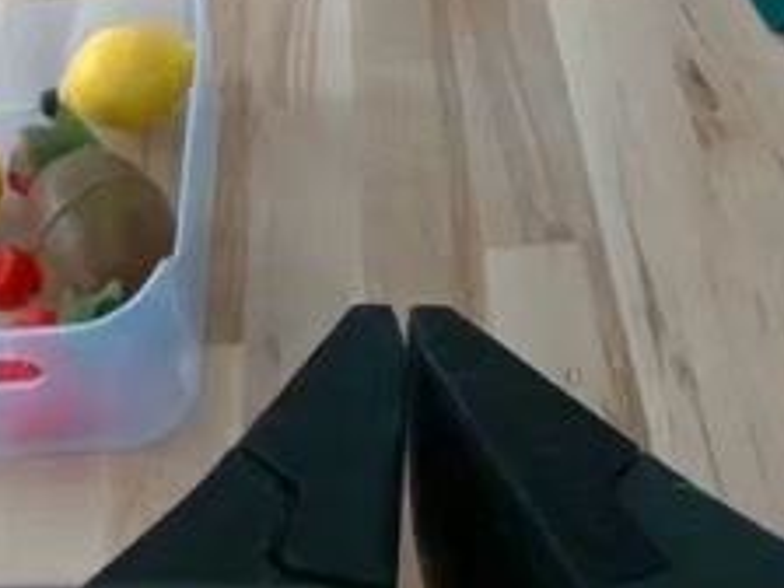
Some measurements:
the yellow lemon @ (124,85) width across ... 4.8 centimetres.
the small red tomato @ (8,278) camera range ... 40.4 centimetres.
